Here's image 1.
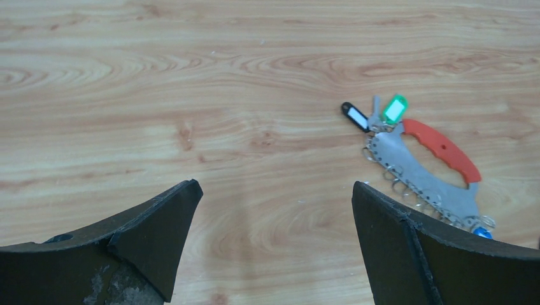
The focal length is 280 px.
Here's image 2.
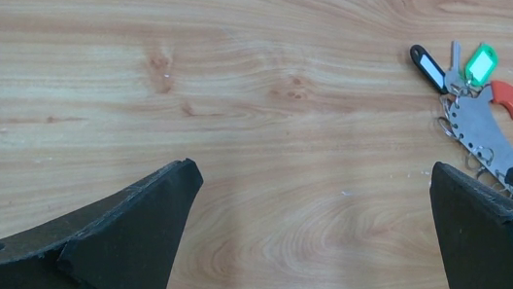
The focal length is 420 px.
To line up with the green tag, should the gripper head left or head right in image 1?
Right.
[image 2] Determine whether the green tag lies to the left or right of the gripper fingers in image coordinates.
Right.
